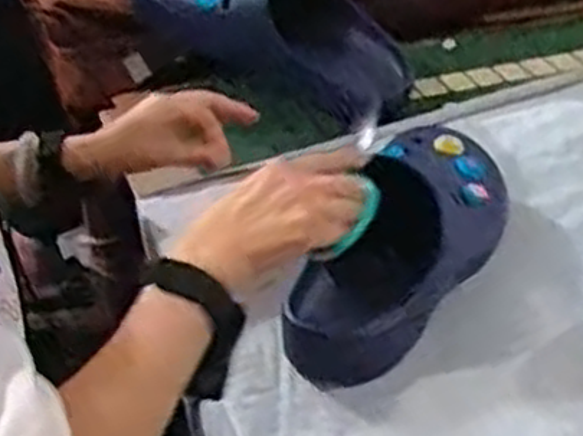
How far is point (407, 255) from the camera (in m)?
0.750
